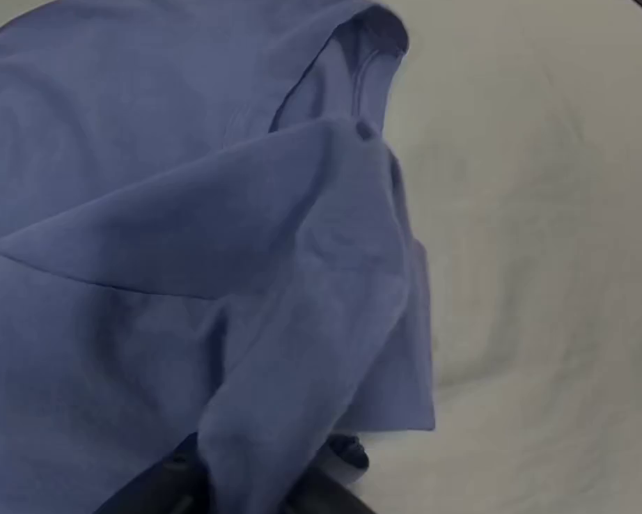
Query: Is point [363, 418] more than 20 centimeters from where the picture was taken? Return a boolean.
Result: False
Query: Is point [40, 375] more than 8 centimeters from where the picture was taken? Return a boolean.
Result: True
Query: Is point [201, 96] more than 7 centimeters from where the picture was taken? Return a boolean.
Result: True
